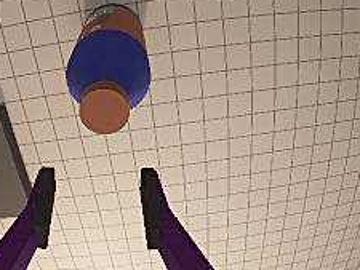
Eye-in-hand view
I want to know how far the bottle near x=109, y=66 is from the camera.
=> 23.6 cm
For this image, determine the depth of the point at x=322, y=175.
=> 51.6 cm
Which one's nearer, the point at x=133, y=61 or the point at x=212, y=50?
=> the point at x=133, y=61
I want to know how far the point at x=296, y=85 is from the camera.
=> 44.1 cm
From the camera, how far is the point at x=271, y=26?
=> 40.1 cm
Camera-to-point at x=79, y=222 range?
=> 50.6 cm
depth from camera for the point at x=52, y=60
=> 38.6 cm
